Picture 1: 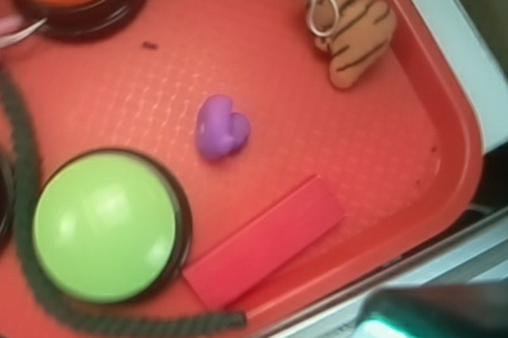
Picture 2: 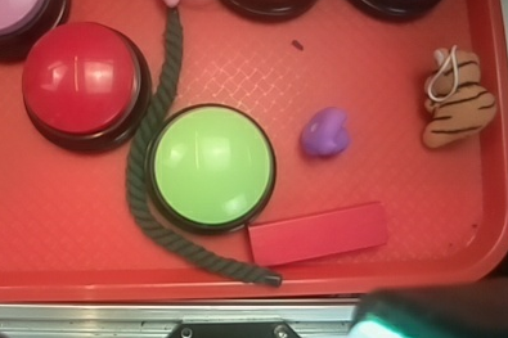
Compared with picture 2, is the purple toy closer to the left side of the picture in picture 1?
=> Yes.
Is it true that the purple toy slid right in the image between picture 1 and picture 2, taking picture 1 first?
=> Yes.
